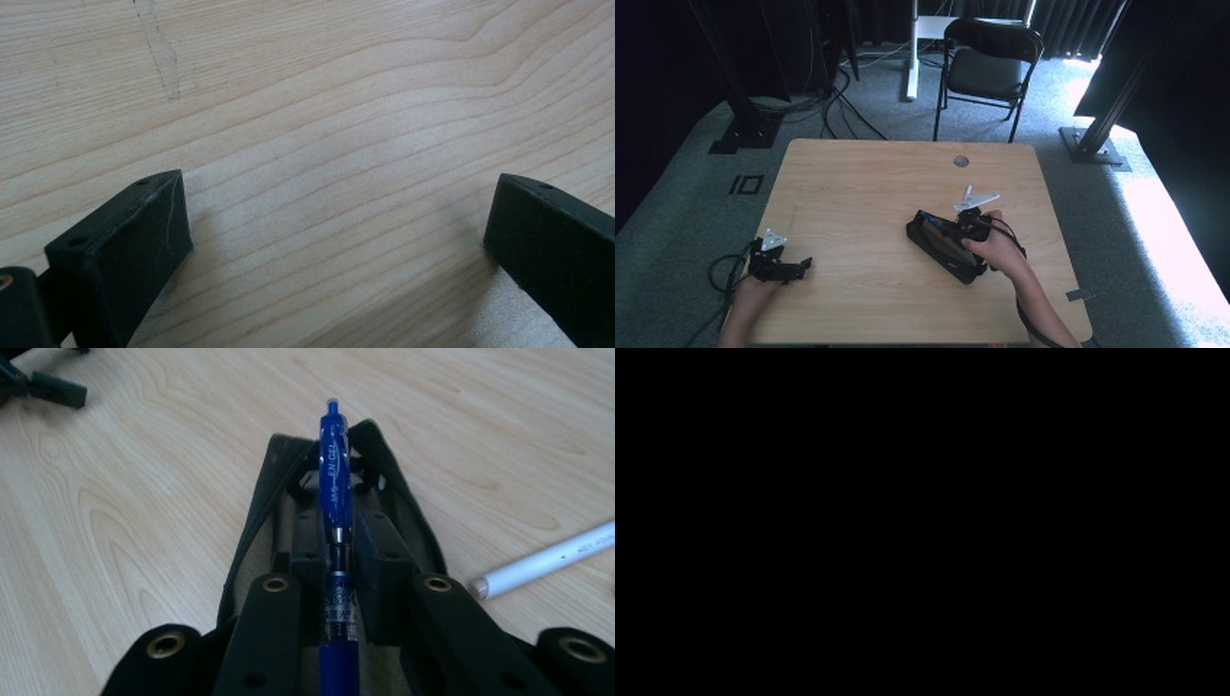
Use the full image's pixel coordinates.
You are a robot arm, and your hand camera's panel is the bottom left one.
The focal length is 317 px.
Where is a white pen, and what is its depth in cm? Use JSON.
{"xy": [545, 558], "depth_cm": 17.7}
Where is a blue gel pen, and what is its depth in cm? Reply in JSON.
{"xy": [334, 493], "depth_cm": 10.6}
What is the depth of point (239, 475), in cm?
24.7
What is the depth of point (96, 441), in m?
0.287
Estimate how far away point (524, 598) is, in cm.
17.9
